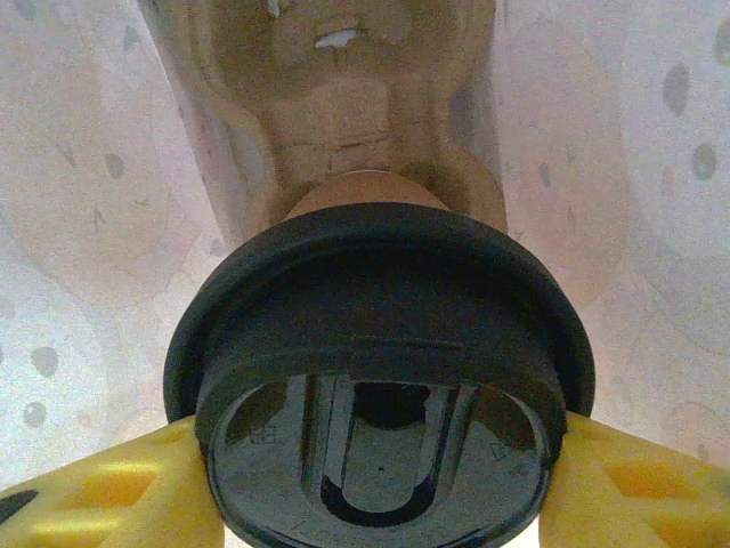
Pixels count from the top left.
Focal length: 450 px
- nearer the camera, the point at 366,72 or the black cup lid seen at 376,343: black cup lid seen at 376,343
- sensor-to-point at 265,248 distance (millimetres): 82
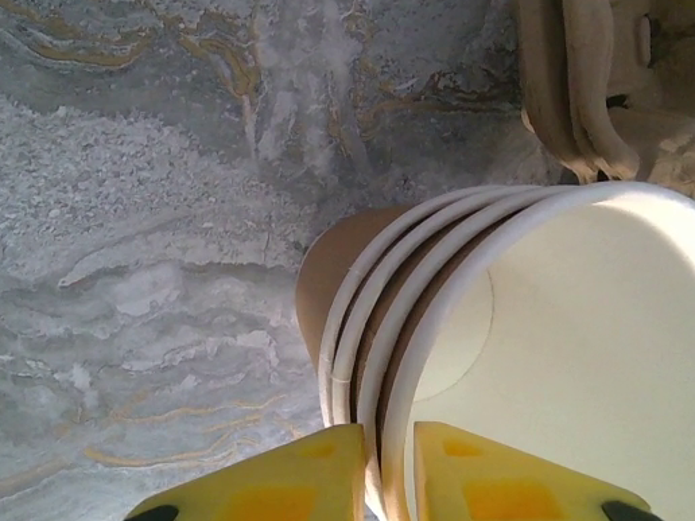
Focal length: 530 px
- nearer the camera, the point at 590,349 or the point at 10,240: point at 590,349
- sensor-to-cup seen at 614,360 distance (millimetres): 137
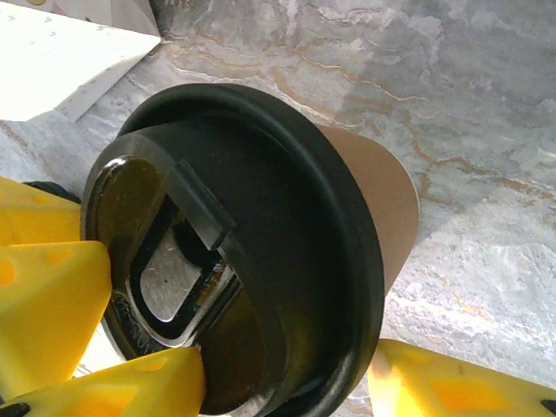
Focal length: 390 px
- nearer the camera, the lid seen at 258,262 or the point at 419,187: lid seen at 258,262
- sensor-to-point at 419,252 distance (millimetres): 161
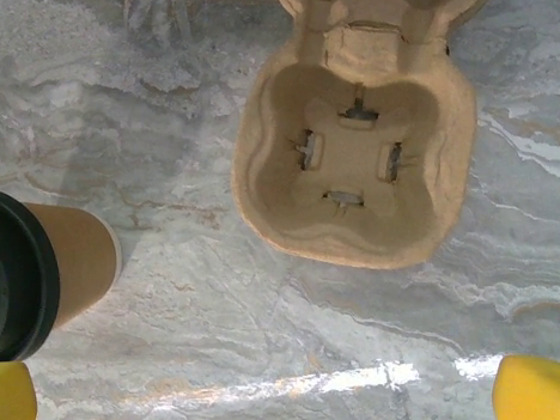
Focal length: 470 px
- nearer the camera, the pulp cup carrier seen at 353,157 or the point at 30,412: point at 30,412
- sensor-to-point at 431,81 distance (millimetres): 214
